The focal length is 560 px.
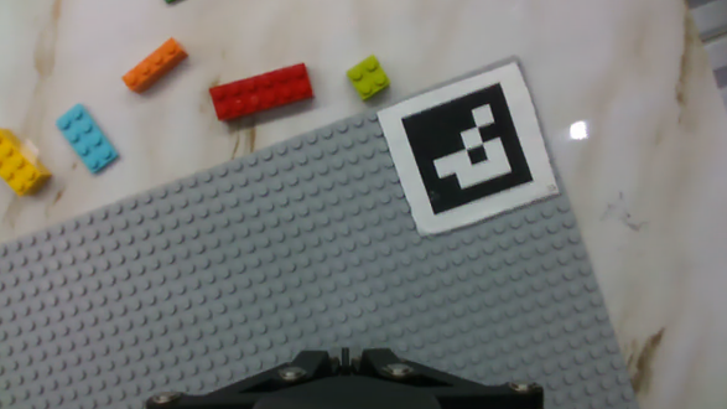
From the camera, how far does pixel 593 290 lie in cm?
26.1

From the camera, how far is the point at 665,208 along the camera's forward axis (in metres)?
0.26

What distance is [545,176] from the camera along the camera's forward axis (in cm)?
25.9

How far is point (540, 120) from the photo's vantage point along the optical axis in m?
0.26

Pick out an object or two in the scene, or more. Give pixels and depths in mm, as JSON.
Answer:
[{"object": "marble desk", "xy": [624, 61], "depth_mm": 257}]

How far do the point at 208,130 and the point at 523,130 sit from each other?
0.15m

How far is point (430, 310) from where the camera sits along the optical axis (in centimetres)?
26.6

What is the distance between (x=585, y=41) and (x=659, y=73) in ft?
0.12

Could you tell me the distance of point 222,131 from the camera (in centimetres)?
26.9

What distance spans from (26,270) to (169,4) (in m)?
0.15

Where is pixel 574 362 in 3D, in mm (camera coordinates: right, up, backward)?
(98, -74, -264)

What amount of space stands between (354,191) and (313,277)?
46 mm

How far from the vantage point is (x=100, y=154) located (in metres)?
0.27

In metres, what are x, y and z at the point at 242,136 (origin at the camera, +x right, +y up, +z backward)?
(-0.058, 0.033, -0.268)

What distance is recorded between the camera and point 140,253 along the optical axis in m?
0.27
